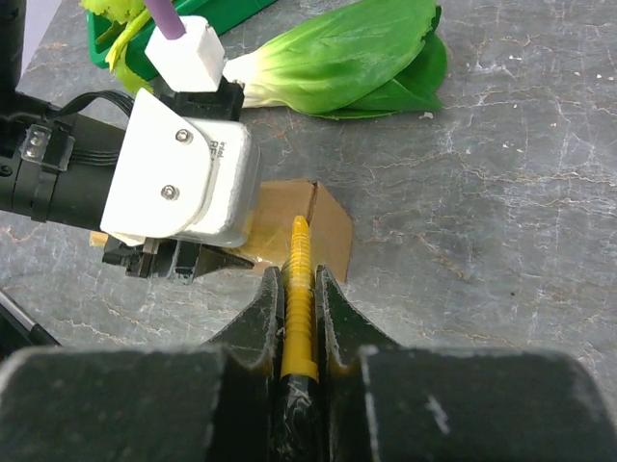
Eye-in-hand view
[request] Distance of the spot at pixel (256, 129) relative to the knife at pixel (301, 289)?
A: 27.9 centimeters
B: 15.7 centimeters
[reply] A: 27.9 centimeters
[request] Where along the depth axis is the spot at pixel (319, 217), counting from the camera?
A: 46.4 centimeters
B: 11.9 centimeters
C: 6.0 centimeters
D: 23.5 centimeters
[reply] D: 23.5 centimeters
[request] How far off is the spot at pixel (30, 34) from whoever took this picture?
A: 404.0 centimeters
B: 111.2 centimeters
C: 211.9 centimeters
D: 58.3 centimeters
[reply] D: 58.3 centimeters
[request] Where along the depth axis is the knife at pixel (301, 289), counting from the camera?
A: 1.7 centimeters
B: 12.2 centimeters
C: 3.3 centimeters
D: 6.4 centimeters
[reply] B: 12.2 centimeters
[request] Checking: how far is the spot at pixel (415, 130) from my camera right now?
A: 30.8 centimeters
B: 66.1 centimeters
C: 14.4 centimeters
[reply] A: 30.8 centimeters
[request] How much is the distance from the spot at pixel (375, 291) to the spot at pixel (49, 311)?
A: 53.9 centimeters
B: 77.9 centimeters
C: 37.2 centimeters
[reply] C: 37.2 centimeters
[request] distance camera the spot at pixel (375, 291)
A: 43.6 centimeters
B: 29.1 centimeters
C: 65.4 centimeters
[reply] B: 29.1 centimeters
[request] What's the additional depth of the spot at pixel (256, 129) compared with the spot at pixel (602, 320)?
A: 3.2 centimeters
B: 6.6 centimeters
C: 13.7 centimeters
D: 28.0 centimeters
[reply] C: 13.7 centimeters
